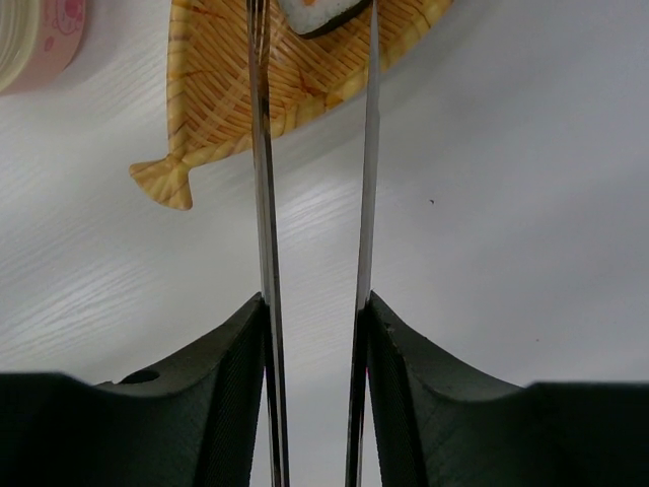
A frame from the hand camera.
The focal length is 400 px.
fingertips to the orange boat-shaped dish located at (x=316, y=73): 10.5 centimeters
gripper tip distance to the white sushi-like roll located at (x=311, y=17): 11.5 centimeters
